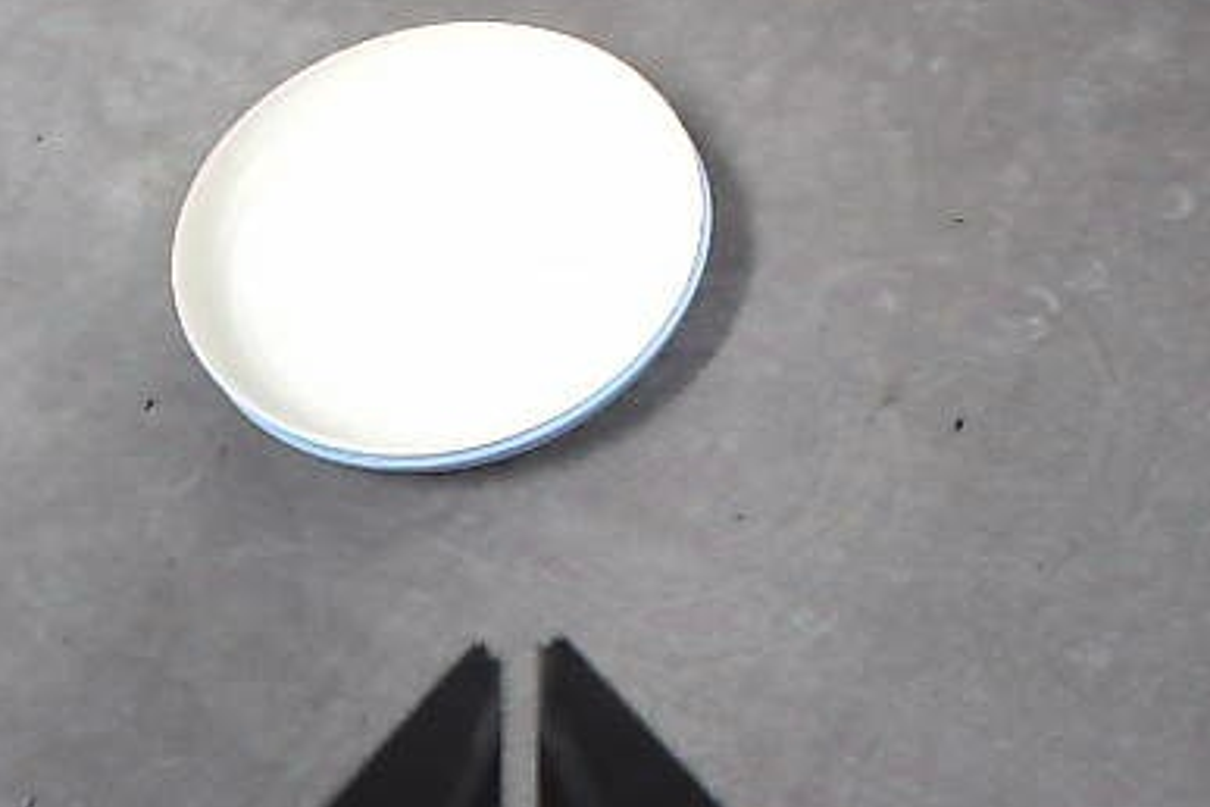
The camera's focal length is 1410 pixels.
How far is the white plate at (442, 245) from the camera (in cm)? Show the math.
Physical size ≈ 19.7 cm
Edge pixels: (205, 364), (680, 127)
Apparent size = √((680 − 205)² + (364 − 127)²) = 531 px
Depth = focal length × physical size / apparent size = 1410 × 19.7 / 531 = 52.3 cm
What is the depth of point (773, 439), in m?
0.474
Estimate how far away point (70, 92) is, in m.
0.669
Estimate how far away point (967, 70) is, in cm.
55.2
